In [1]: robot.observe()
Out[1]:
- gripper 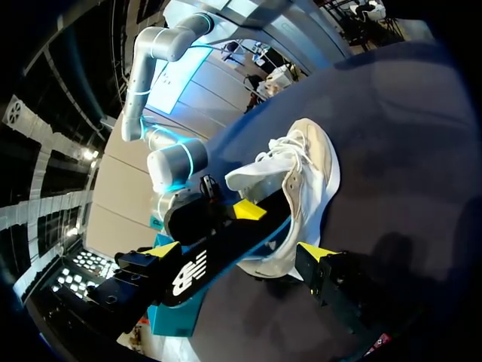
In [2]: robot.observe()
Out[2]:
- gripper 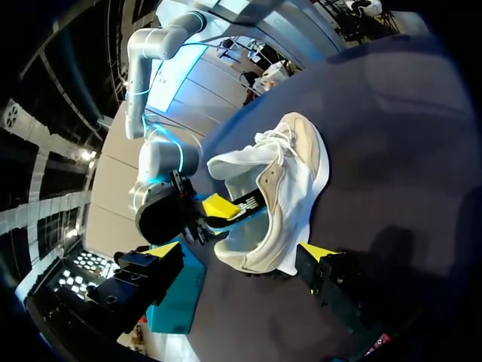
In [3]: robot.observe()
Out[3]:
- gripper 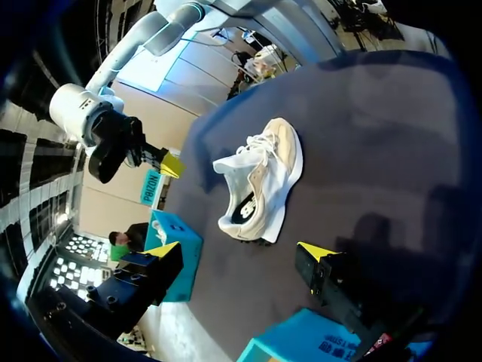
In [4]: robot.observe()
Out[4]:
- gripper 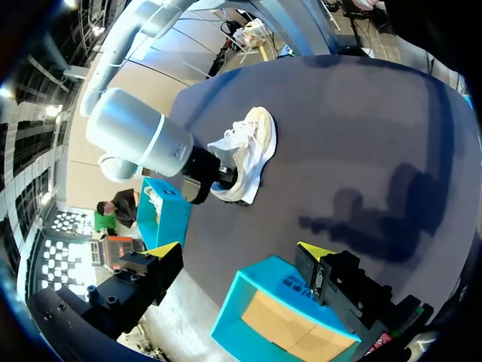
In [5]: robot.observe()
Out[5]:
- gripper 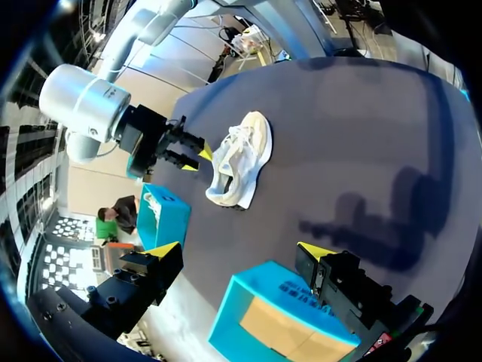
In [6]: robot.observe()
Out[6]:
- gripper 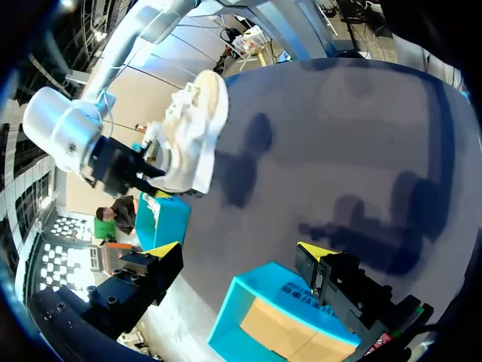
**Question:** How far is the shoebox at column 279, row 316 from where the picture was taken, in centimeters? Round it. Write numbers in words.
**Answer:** Thirty-one centimetres

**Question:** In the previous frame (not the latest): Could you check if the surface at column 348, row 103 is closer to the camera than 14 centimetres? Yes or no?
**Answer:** No

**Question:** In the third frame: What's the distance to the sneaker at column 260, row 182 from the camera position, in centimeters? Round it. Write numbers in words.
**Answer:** Twenty-seven centimetres

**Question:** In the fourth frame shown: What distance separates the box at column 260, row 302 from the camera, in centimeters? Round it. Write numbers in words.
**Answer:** Thirty-eight centimetres

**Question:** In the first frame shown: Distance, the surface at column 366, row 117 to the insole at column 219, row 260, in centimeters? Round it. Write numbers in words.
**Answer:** Thirty-two centimetres

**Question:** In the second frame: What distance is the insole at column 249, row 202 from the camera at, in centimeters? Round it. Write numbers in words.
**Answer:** Nineteen centimetres

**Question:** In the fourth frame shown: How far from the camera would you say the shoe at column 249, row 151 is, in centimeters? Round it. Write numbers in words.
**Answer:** Thirty-nine centimetres

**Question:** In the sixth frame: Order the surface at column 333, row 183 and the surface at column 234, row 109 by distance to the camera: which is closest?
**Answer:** The surface at column 333, row 183

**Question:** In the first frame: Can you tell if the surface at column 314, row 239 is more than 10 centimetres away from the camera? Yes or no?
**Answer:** Yes

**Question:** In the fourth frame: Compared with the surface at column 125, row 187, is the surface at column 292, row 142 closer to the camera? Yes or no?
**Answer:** Yes

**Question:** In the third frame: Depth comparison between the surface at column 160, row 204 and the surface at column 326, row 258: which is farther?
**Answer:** The surface at column 160, row 204

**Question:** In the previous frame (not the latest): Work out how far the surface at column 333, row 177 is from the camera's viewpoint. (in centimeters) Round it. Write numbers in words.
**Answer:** Thirty-one centimetres

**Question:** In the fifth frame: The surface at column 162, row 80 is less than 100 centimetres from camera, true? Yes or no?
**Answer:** No

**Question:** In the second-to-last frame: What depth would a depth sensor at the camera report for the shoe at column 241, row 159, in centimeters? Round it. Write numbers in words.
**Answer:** Thirty-eight centimetres

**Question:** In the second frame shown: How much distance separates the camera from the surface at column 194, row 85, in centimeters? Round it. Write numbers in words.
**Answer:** Two hundred nine centimetres

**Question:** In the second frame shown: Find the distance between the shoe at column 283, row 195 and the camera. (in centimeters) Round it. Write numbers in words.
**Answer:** Eighteen centimetres

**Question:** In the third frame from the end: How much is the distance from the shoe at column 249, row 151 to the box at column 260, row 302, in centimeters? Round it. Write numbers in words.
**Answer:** Forty-three centimetres

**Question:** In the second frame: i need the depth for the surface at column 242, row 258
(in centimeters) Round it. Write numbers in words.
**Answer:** Eighteen centimetres

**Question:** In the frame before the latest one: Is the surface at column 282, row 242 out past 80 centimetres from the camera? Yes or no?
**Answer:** No

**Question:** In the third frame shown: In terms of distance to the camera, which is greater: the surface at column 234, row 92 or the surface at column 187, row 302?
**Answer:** The surface at column 234, row 92

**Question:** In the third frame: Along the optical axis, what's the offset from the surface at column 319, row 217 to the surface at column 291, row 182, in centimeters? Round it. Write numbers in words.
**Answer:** Five centimetres

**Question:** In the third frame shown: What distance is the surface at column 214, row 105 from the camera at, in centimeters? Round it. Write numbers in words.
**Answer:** Two hundred thirty-one centimetres

